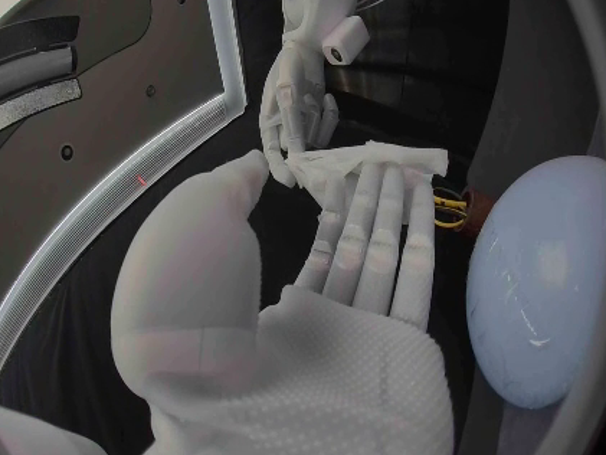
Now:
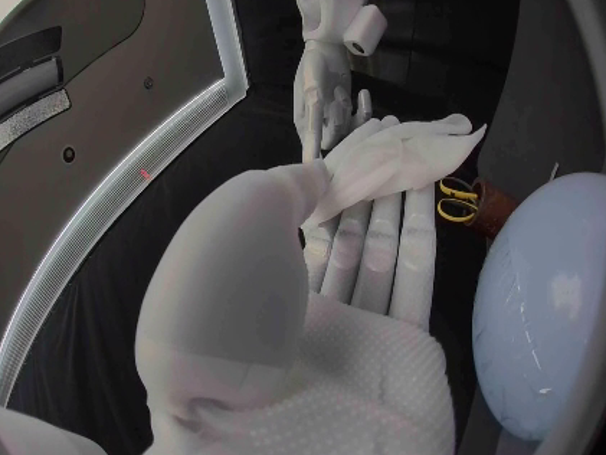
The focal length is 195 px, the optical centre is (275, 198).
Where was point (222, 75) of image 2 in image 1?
[222, 90]
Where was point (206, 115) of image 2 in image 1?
[204, 128]
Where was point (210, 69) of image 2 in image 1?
[211, 83]
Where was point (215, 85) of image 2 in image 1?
[214, 99]
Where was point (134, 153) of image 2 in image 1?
[132, 158]
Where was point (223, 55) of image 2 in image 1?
[224, 71]
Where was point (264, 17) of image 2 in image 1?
[265, 37]
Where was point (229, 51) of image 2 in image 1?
[230, 67]
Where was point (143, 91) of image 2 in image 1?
[144, 98]
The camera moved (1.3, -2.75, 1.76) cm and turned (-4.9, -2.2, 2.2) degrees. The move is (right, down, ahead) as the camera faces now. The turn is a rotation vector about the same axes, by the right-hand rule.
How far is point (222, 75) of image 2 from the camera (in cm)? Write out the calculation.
Match in image 1: (222, 90)
Lens distortion: too large to triangulate
Depth: about 133.6 cm
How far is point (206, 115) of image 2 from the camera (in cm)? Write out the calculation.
Match in image 1: (204, 128)
Lens distortion: too large to triangulate
Depth: about 133.2 cm
